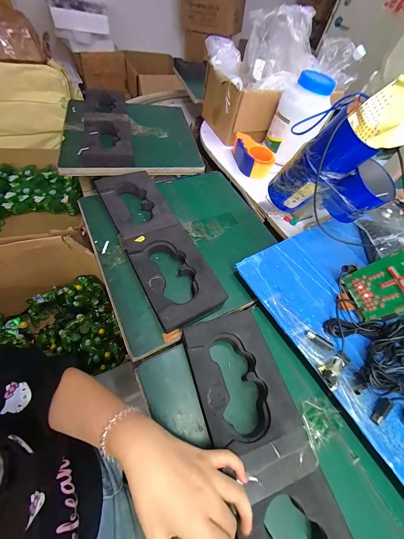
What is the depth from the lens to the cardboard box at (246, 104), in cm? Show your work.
Edges: (203, 99), (270, 125)
Real span across the line of sight ≈ 24.0 cm
Span in pixels = √((270 − 203)² + (125 − 99)²) = 72 px
Focal length ≈ 210 px
Distance from the camera = focal length × real span ÷ span in pixels = 210 × 24.0 ÷ 72 = 70.0 cm
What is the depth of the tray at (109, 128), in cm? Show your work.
Edges: (106, 90), (106, 167)
Real span across the line of sight ≈ 24.6 cm
Span in pixels = 167 − 90 = 77 px
Distance from the camera = focal length × real span ÷ span in pixels = 210 × 24.6 ÷ 77 = 67.1 cm
